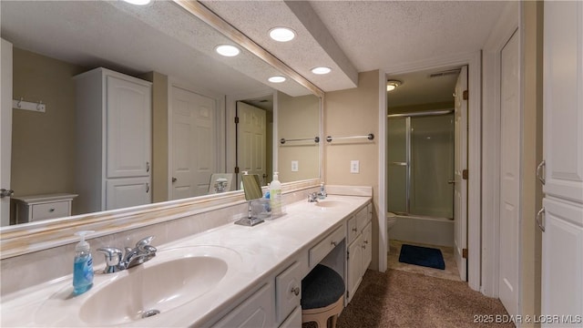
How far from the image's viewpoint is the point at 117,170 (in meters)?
0.90

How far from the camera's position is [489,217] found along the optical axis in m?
1.90

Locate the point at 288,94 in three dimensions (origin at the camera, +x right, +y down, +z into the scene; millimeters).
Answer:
(-28, -607, 2078)

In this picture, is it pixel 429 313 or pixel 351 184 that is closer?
pixel 429 313

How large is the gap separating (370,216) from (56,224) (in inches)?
85.4

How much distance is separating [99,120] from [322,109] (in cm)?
204

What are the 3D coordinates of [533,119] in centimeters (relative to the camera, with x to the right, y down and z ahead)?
(113, -21, 112)

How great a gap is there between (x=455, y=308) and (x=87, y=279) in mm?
2221

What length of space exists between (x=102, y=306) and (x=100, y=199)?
35 centimetres

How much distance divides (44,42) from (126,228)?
63 centimetres

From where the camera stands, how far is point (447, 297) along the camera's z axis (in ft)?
6.25

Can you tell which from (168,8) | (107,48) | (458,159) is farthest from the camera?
(458,159)

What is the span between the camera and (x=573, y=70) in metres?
0.86

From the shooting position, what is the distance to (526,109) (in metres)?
1.18

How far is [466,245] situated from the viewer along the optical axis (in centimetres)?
210

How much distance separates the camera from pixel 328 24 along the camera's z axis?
62.2 inches

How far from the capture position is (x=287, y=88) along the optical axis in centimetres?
203

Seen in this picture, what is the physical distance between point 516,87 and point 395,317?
5.52 feet

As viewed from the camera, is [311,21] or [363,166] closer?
[311,21]

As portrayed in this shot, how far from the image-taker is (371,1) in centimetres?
136

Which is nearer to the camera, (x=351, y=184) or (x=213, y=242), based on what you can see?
(x=213, y=242)

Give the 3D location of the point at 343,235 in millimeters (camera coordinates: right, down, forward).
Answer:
(348, 475, 1586)

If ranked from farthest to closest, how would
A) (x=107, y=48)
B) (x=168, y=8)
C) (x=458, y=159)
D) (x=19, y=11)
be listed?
(x=458, y=159)
(x=168, y=8)
(x=107, y=48)
(x=19, y=11)
